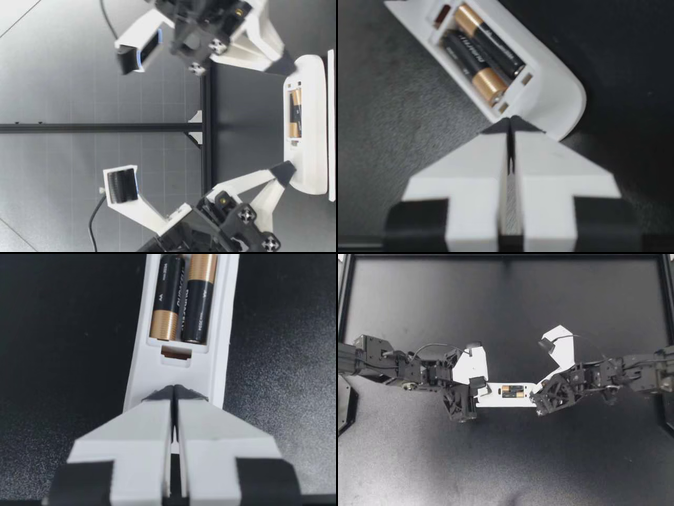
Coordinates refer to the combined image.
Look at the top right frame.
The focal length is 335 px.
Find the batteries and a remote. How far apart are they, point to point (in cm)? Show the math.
Batteries: pixel (479, 55), depth ≈ 17.6 cm
Remote: pixel (558, 99), depth ≈ 16.3 cm
Offset across the image ≈ 4.6 cm
Depth offset = 17.6 − 16.3 = 1.3 cm
Straight-line distance = √(offset across the image² + depth offset²) = √(4.6² + 1.3²) = 4.8 cm
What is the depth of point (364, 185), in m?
0.271
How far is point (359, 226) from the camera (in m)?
0.282
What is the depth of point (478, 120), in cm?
20.9
